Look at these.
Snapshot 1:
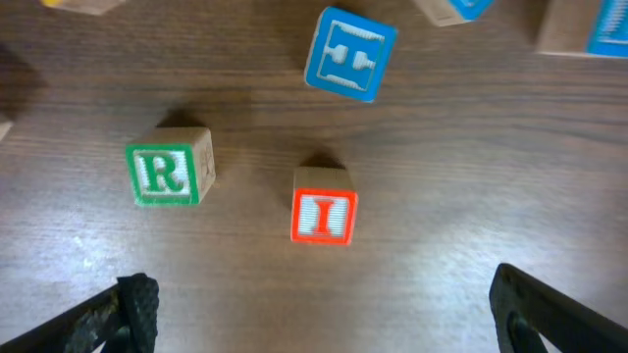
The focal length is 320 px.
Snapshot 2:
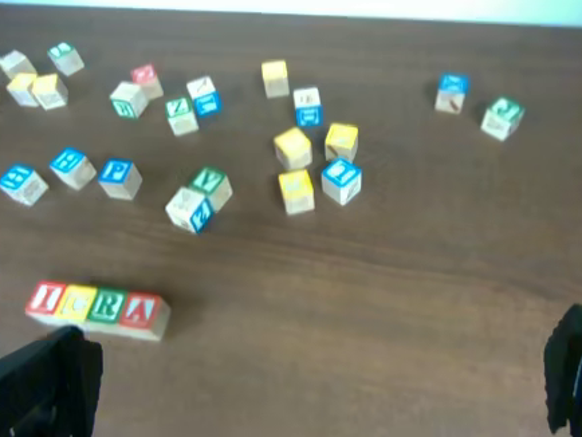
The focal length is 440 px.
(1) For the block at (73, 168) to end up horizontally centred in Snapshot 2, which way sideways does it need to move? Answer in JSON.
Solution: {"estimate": "right"}
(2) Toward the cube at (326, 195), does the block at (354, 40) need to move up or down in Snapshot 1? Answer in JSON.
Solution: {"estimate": "down"}
